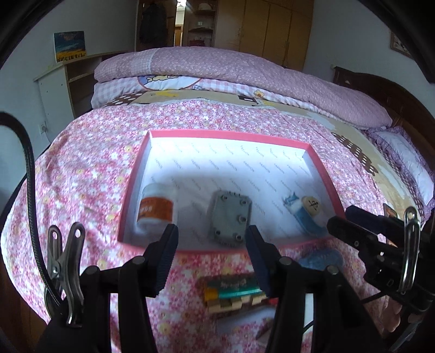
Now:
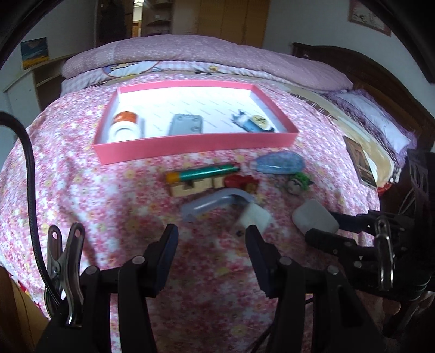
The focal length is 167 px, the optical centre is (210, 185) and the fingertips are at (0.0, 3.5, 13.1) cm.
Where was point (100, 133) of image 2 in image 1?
[126, 211]
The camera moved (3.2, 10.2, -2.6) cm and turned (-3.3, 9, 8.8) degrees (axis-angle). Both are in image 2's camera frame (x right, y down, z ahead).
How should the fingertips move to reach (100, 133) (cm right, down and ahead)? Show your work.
Match in image 1: (126, 211)
Lens distortion: too large to triangulate
Estimated depth ≈ 17.0 cm
Right of the camera ≈ -13.8 cm
Down from the camera ≈ -6.6 cm
Offset = (right, down, depth) - fingertips = (-13.8, -6.6, 17.0) - (0.0, 3.5, 13.1) = (-13.8, -10.1, 3.9) cm
Would closing now pinch that exact spot? no
